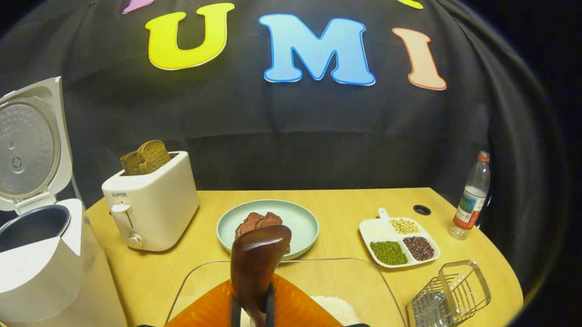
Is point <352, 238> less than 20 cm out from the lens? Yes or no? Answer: no
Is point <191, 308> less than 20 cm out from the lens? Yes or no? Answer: yes
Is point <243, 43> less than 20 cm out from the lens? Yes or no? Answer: no
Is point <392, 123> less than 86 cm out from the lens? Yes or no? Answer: yes
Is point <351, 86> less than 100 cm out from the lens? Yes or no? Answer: yes
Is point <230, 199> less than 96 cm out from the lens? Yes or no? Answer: yes
